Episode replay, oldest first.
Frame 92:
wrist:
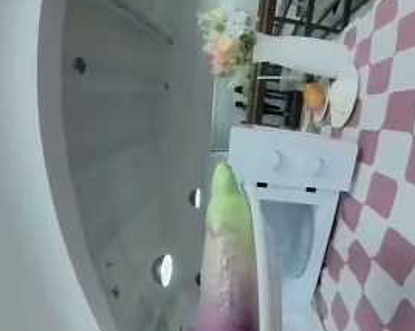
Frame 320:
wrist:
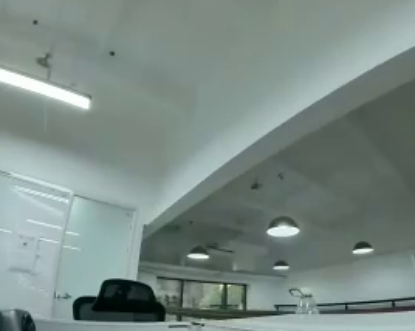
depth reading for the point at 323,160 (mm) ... 3164
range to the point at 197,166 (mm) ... 2561
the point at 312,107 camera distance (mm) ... 1364
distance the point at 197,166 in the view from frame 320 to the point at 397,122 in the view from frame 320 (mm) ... 2432
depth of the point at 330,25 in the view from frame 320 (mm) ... 1415
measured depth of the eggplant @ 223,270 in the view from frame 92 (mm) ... 108
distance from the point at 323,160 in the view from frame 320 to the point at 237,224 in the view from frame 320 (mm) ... 2621
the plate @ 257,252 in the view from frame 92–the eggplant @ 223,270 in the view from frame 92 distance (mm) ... 19
